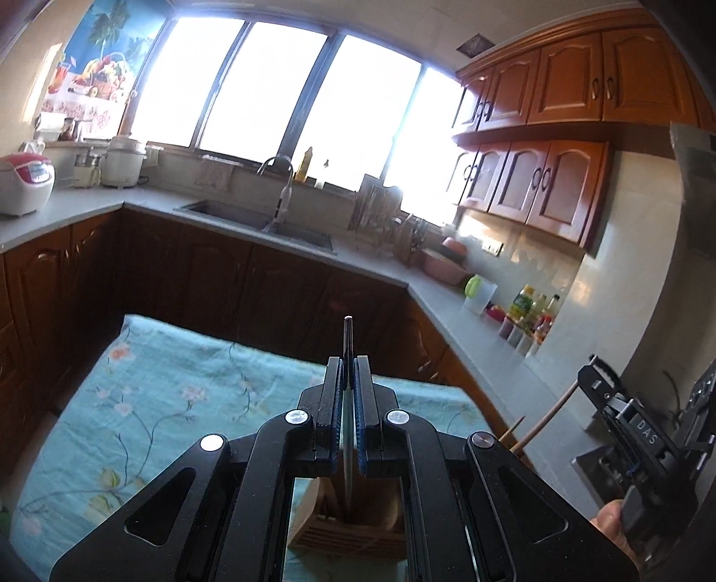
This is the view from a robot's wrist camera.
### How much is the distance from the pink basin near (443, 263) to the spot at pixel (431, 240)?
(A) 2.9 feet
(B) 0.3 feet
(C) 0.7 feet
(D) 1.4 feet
C

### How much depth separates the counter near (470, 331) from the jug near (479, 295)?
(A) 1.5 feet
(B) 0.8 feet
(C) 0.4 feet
B

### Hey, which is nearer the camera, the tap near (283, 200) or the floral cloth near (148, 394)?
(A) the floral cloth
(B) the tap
A

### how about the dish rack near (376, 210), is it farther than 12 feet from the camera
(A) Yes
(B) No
B

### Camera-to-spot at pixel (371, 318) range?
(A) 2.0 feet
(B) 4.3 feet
B

